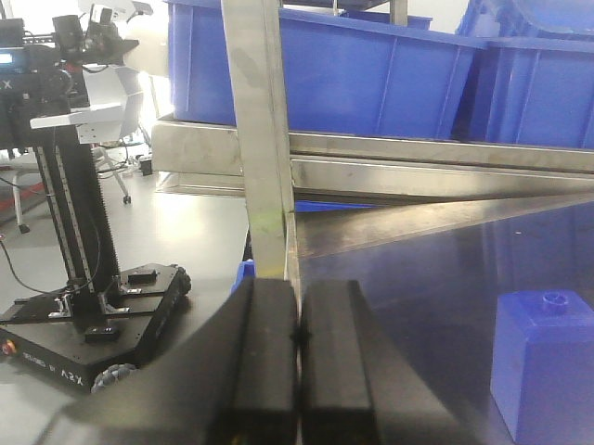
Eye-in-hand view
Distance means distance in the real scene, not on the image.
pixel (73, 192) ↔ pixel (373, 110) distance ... 98.8 cm
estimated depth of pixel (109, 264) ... 153.4 cm
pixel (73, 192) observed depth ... 133.5 cm
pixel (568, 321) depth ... 23.5 cm
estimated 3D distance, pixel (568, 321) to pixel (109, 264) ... 149.4 cm
